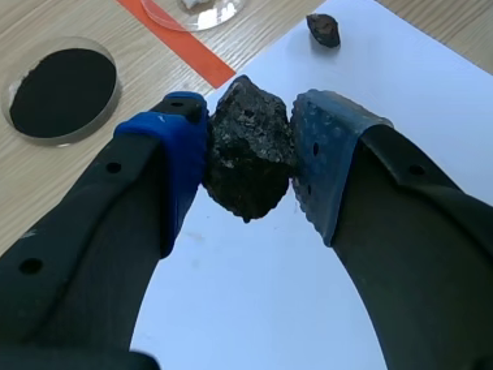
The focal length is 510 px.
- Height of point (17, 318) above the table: 9.1 inches
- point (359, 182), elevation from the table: 7.6 inches
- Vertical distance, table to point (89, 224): 8.7 inches
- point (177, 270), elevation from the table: 0.0 inches
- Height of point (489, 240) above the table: 8.6 inches
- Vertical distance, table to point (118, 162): 8.2 inches
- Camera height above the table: 11.8 inches
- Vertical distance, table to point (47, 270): 8.9 inches
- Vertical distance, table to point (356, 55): 0.0 inches
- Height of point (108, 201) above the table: 8.5 inches
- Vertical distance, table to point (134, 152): 8.1 inches
